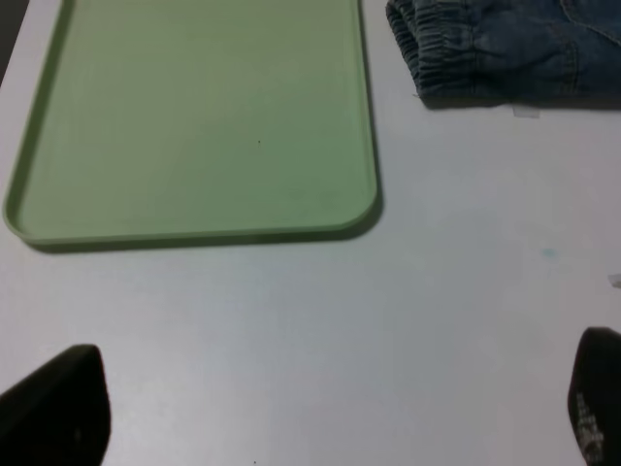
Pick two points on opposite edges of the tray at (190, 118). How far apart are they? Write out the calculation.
Real size ≈ 27.5 cm
Edge pixels: (28, 124), (368, 108)
Size in pixels = √((368 − 28)² + (124 − 108)²) = 340 px
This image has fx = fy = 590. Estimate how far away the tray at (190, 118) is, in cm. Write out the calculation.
Depth = focal length × real size / size in pixels = 590 × 27.5 / 340 = 47.7 cm
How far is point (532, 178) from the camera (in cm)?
43.6
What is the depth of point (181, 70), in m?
0.507
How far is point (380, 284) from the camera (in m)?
0.393
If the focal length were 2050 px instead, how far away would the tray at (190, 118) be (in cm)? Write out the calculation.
Depth = focal length × real size / size in pixels = 2050 × 27.5 / 340 = 165.8 cm
